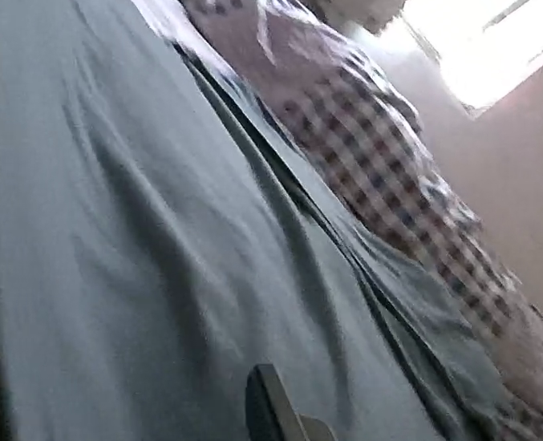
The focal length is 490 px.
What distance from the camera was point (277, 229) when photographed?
265mm

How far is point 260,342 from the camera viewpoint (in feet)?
0.546

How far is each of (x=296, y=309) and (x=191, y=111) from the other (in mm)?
125

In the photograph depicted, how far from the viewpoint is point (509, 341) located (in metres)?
0.977

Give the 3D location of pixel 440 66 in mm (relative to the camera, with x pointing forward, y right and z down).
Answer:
(1435, 543, -476)

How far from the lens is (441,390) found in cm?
41.6

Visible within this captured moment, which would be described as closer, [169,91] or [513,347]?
[169,91]

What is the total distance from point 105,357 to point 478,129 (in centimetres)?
151.0

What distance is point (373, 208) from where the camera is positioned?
0.962m

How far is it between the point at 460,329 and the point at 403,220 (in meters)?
0.450

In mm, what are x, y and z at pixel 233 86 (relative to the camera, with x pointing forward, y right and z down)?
(598, -43, -165)

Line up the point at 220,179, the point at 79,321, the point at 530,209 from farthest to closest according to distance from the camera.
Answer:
1. the point at 530,209
2. the point at 220,179
3. the point at 79,321

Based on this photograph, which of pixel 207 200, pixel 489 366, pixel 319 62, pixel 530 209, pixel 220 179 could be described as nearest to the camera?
pixel 207 200

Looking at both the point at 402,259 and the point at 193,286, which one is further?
the point at 402,259

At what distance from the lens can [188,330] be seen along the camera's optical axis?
0.146 m

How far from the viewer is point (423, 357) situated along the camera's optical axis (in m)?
0.428

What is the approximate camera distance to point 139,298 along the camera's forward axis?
0.140 metres

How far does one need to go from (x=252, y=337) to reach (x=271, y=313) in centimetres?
2.3

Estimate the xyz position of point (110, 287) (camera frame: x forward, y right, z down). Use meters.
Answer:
(0.135, -0.046, 0.019)

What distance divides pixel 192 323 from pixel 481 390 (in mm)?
425

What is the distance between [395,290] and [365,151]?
0.524 metres

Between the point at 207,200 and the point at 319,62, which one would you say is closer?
the point at 207,200

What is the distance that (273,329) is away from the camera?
181mm
